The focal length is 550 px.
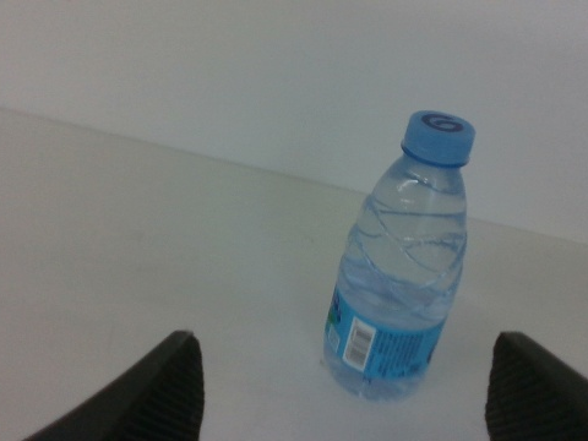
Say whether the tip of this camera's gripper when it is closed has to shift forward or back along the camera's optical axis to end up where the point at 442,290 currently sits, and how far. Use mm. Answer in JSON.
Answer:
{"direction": "forward", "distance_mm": 157}

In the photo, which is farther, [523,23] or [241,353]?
[523,23]

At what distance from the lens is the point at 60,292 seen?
0.364 metres

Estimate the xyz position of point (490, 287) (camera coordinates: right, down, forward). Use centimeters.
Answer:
(15.6, 5.3, 43.5)

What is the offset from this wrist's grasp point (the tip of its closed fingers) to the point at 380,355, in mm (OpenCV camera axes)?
(34, 41, 177)

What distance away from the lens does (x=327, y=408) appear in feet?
1.025

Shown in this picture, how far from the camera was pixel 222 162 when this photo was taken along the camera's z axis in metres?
0.545

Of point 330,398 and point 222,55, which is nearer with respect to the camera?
point 330,398

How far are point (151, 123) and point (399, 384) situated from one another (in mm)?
350

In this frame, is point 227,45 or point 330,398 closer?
point 330,398

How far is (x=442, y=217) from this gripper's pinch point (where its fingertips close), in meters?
0.153

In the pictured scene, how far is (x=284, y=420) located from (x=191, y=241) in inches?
6.87

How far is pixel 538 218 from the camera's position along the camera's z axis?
1.672 feet

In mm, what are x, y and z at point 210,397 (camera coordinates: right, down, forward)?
(-46, 97, 309)

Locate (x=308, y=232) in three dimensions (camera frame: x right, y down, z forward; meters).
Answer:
(0.012, 0.010, 0.466)

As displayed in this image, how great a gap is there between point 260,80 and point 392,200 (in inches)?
10.57

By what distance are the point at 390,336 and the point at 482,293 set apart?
17.0 cm

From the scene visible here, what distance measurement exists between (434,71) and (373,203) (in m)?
0.234

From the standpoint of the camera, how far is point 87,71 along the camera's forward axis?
1.706ft

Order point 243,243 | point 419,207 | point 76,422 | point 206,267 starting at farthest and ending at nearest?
1. point 243,243
2. point 206,267
3. point 419,207
4. point 76,422

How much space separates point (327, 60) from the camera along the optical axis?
47.0 cm

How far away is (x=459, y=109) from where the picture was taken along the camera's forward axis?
0.470 m

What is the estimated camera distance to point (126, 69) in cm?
51.1

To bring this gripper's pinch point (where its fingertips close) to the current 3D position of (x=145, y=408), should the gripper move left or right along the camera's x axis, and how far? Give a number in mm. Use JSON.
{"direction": "left", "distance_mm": 35}

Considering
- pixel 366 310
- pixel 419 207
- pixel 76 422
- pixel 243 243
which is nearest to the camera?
pixel 76 422

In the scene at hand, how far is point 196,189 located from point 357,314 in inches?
9.84

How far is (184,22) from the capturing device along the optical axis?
477mm
